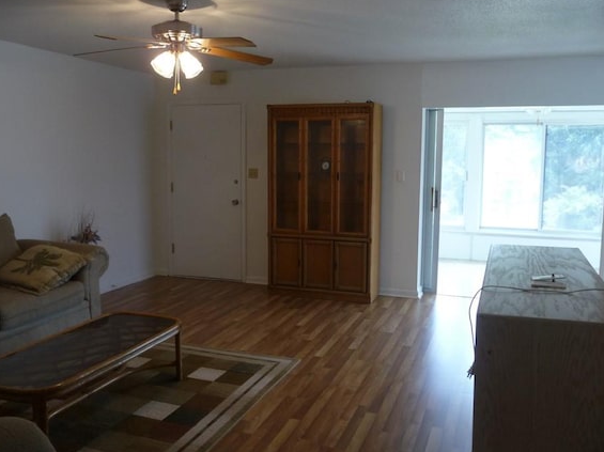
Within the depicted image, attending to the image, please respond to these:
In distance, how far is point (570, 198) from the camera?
7.39 m

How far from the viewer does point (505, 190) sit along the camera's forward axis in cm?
776

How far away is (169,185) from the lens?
6254 mm

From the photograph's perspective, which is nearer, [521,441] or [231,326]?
[521,441]

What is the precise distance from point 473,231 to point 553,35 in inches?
167

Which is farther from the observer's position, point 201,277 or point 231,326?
point 201,277

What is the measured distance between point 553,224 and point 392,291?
10.7ft

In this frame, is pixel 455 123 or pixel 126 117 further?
pixel 455 123

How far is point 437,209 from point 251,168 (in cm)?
200

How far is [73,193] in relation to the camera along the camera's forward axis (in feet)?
17.0

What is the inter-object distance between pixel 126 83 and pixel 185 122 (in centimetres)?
72

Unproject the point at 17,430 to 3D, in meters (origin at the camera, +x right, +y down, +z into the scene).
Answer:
(-0.77, 0.55, 1.52)

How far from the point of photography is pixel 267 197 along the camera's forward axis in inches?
222

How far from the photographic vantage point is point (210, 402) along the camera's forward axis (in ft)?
10.3

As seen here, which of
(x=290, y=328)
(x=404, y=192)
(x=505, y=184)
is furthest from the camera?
(x=505, y=184)

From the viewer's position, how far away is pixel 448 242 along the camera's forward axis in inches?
313

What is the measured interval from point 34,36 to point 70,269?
5.96 feet

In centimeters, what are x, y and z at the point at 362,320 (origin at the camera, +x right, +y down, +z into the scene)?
(52, 81, 473)

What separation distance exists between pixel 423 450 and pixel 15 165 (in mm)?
3839

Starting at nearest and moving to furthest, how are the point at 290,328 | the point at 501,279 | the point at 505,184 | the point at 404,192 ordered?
1. the point at 501,279
2. the point at 290,328
3. the point at 404,192
4. the point at 505,184

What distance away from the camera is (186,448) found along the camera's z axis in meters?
2.66

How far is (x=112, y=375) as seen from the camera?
3174mm

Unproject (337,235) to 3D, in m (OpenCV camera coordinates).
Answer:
(0.34, 0.09, 5.30)
